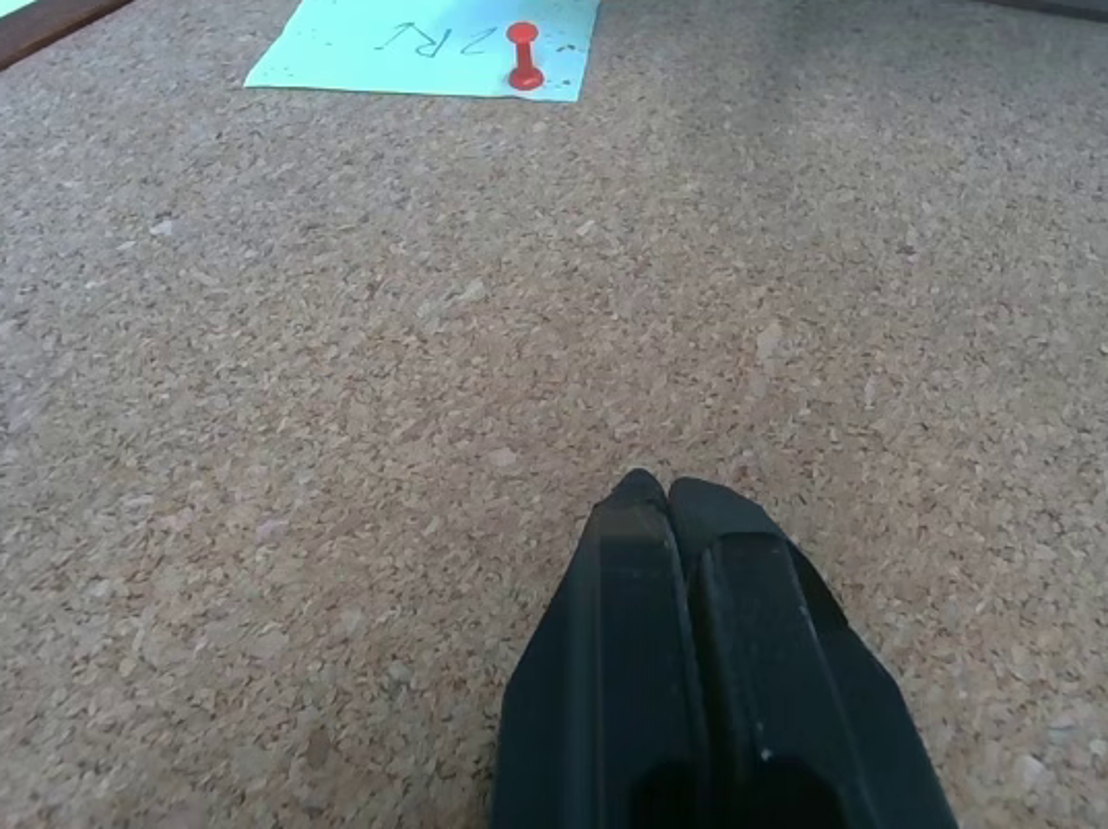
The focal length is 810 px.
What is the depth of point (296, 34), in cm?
19.5
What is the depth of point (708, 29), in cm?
19.5
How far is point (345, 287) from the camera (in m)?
0.14
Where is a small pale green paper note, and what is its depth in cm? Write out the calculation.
Pixel: (360, 36)
Edge pixels: (284, 31), (589, 46)
Size in pixels = sqrt((589 - 284)^2 + (46 - 31)^2) = 305 px
True size: about 7.5 cm
Distance from the camera = focal length * true size / size in pixels = 810 * 7.5 / 305 = 19.9 cm
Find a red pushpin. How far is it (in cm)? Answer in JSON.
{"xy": [525, 77], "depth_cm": 18.0}
